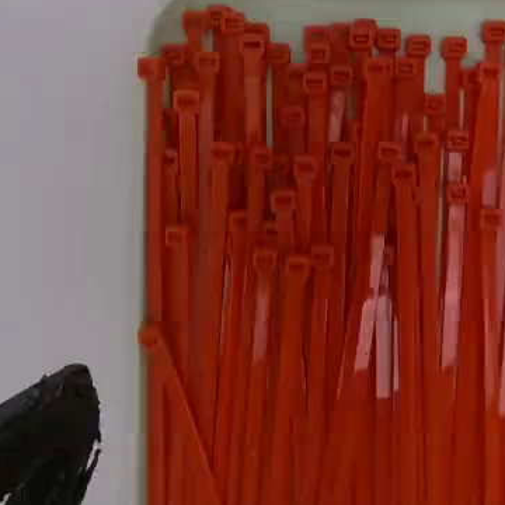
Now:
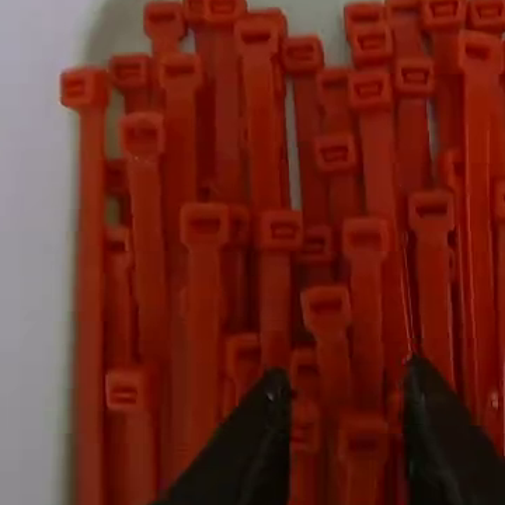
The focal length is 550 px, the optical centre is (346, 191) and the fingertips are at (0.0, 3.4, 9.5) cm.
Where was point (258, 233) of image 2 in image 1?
[249, 159]
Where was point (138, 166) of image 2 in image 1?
[184, 119]
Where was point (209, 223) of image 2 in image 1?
[223, 154]
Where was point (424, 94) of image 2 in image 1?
[345, 87]
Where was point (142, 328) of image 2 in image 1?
[183, 205]
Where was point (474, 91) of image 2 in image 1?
[372, 91]
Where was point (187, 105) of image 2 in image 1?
[210, 82]
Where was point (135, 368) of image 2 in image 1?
[180, 225]
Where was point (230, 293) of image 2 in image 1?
[233, 189]
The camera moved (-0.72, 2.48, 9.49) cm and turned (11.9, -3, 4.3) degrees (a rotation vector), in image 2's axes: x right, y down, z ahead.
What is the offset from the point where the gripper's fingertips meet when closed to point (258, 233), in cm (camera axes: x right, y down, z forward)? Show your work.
In image 1: (249, 159)
Lens distortion: small
Without the rotation = (249, 159) rotated by (-11.9, 3, -4.3) degrees = (280, 280)
Shift in y = 280 − 233 = 47 px
Pixels from centre = 280 − 191 = 89 px
Depth = (focal length × move down − pixels from centre × move ahead) ÷ shift = (550 × 2.48 − 89 × 9.49) ÷ 47 = (1364 − 844.61) ÷ 47 = 519.39 ÷ 47 = 11.1 cm
Right of the camera = (x − centre x) × depth ÷ focal length = (258 − 346) × 11.1 ÷ 550 = -1.8 cm
Down from the camera = (y − centre y) × depth ÷ focal length = (233 − 191) × 11.1 ÷ 550 = 0.8 cm
From the fingertips = (right, down, depth) − fingertips = (-1.8, 0.8, 11.1) − (0.0, 3.4, 9.5) = (-1.8, -2.6, 1.6) cm
Between the fingers? no
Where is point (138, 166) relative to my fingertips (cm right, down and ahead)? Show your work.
In image 1: (184, 119)
Lens distortion: small
Without the rotation = (184, 119) rotated by (-11.9, 3, -4.3) degrees = (215, 245)
Shift in y = 245 − 166 = 79 px
Pixels from centre = 245 − 191 = 54 px
Depth = (focal length × move down − pixels from centre × move ahead) ÷ shift = (550 × 2.48 − 54 × 9.49) ÷ 79 = (1364 − 512.46) ÷ 79 = 851.54 ÷ 79 = 10.8 cm
Right of the camera = (x − centre x) × depth ÷ focal length = (138 − 346) × 10.8 ÷ 550 = -4.1 cm
Down from the camera = (y − centre y) × depth ÷ focal length = (166 − 191) × 10.8 ÷ 550 = -0.5 cm
From the fingertips = (right, down, depth) − fingertips = (-4.1, -0.5, 10.8) − (0.0, 3.4, 9.5) = (-4.1, -3.9, 1.3) cm
Between the fingers? no
